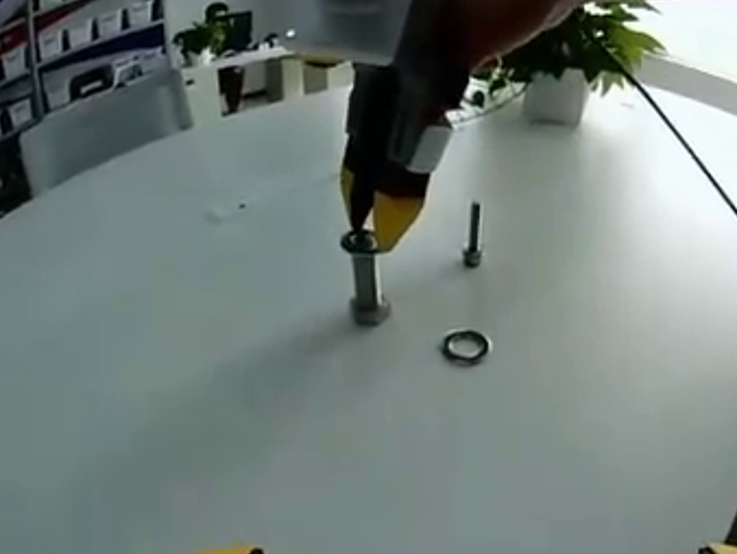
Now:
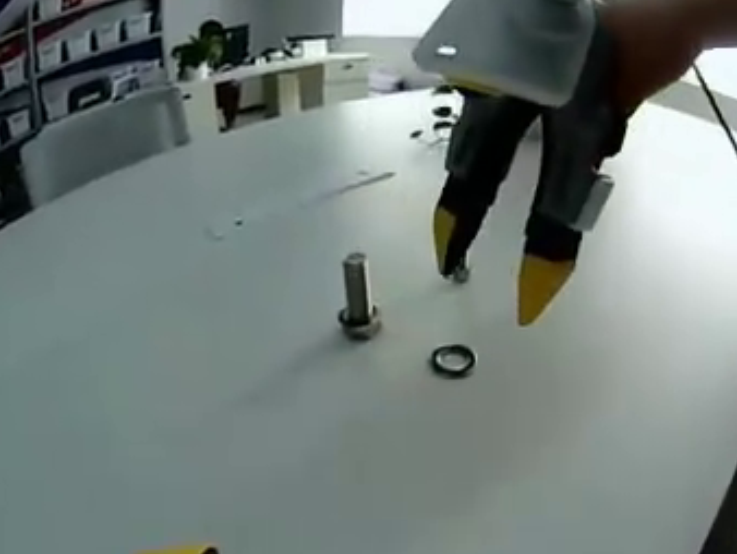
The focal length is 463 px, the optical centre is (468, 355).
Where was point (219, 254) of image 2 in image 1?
[222, 238]
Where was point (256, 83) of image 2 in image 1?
[259, 69]
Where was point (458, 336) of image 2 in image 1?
[471, 322]
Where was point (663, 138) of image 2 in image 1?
[674, 124]
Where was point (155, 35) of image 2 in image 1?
[158, 23]
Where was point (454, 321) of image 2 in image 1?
[466, 306]
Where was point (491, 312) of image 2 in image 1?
[503, 297]
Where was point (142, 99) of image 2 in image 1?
[144, 84]
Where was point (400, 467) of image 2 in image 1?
[411, 461]
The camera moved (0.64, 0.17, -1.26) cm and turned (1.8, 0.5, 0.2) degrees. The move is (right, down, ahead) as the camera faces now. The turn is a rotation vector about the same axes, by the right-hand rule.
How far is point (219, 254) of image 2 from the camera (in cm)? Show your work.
Match in image 1: (222, 238)
Lens distortion: too large to triangulate
Estimated depth: about 45.6 cm
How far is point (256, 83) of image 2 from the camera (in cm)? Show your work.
Match in image 1: (259, 69)
Lens distortion: too large to triangulate
Estimated depth: about 239.2 cm
